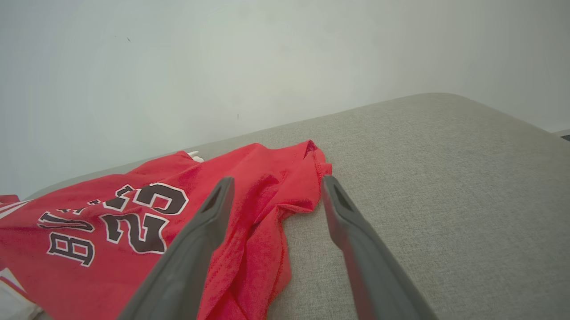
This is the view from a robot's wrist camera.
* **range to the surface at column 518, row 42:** 19 in
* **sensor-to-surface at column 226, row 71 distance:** 21 in
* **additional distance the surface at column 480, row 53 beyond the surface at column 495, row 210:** 13 in
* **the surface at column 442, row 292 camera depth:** 6 in
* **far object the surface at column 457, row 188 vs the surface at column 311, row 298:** The surface at column 457, row 188
